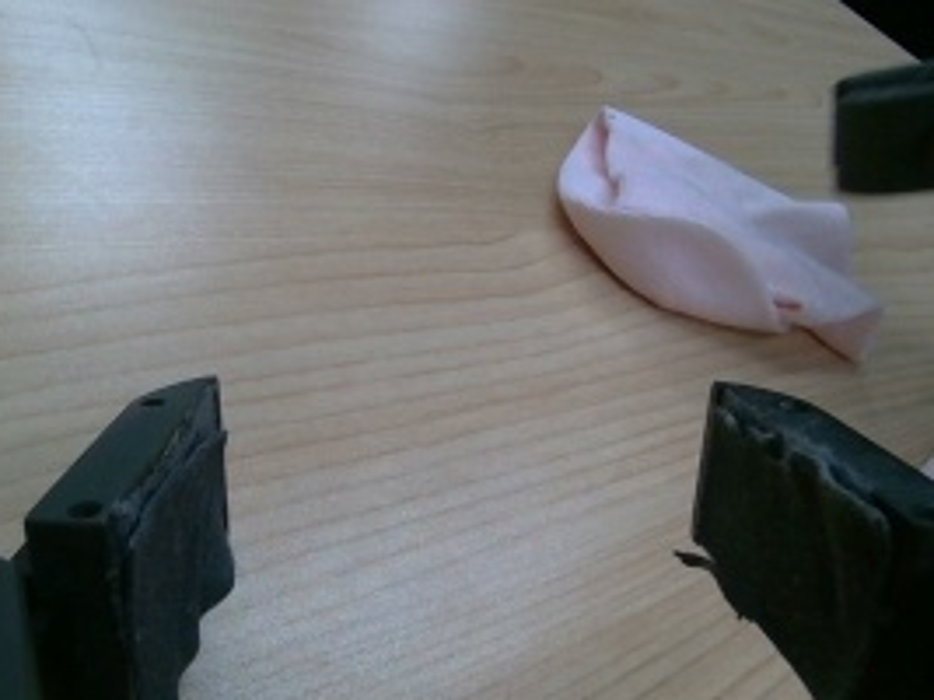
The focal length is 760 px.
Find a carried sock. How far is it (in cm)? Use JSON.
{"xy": [701, 229], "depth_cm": 20.4}
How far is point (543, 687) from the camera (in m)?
0.119
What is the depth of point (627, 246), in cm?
20.6
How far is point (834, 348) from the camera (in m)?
0.225
